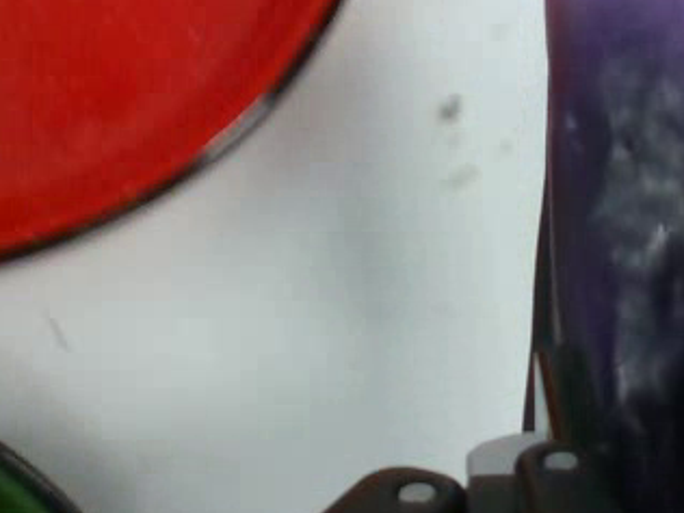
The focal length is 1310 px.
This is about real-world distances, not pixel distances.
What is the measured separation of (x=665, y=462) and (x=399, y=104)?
0.20 meters

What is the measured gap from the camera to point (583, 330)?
19.1cm

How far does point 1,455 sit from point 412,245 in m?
0.12

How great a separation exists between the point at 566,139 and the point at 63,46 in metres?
0.20

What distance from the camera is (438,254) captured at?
0.35 meters

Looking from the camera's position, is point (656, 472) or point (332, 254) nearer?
point (656, 472)

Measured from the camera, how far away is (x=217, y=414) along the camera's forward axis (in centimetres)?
34.4

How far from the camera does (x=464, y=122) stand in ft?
1.19

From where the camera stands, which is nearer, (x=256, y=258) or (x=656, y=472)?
(x=656, y=472)

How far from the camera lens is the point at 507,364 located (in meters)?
0.35

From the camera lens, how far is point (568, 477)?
14.5cm

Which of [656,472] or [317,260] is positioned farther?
[317,260]

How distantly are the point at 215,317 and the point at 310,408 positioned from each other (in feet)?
0.12

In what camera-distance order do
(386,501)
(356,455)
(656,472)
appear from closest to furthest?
(386,501) → (656,472) → (356,455)

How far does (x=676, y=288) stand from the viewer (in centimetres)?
18.7

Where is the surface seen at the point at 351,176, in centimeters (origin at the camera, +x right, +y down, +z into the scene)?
(0.3, -2.2, 35.9)

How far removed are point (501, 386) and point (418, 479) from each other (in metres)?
0.20

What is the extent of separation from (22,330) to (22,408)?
0.067ft

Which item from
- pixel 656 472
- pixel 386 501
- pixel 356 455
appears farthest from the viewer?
pixel 356 455

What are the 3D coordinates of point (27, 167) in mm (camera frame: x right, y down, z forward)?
(-83, -23, 355)

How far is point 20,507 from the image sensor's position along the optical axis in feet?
1.01

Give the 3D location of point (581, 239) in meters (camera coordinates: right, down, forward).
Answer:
(0.036, -0.003, 0.193)

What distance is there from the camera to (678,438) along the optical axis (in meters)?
0.18
